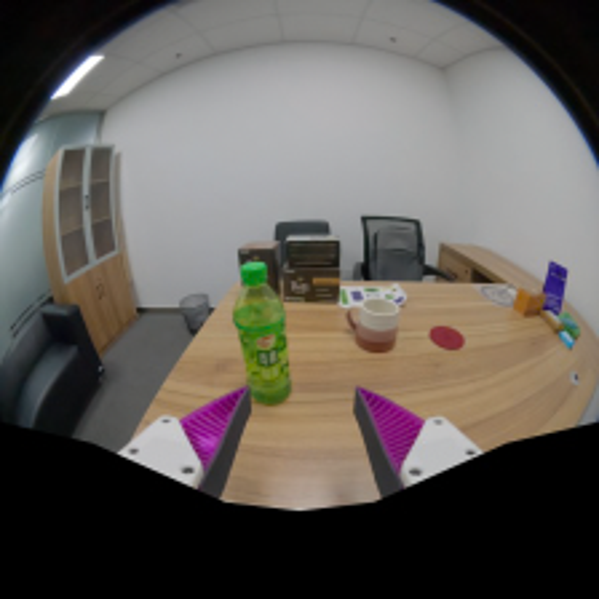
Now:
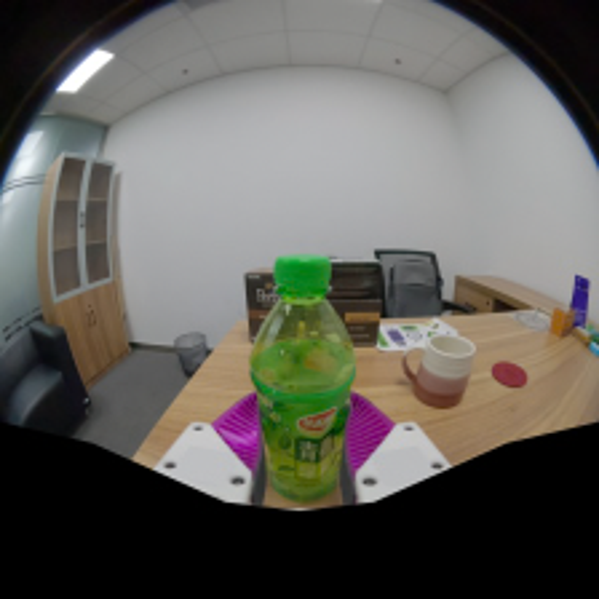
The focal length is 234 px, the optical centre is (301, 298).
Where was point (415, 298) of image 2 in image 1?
[397, 262]
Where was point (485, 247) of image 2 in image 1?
[474, 217]
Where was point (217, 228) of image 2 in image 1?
[216, 197]
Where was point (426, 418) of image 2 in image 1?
[357, 356]
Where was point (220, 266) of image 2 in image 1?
[220, 231]
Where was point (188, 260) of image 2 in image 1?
[190, 227]
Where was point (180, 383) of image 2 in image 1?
[185, 342]
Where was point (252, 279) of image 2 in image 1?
[243, 254]
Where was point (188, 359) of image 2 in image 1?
[192, 318]
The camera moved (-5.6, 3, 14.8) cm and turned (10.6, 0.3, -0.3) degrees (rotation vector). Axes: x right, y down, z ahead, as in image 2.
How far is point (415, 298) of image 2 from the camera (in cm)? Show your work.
Match in image 1: (397, 262)
Lens distortion: too large to triangulate
Depth ≈ 111.2 cm
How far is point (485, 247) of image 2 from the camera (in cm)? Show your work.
Match in image 1: (474, 217)
Lens distortion: too large to triangulate
Depth ≈ 149.0 cm
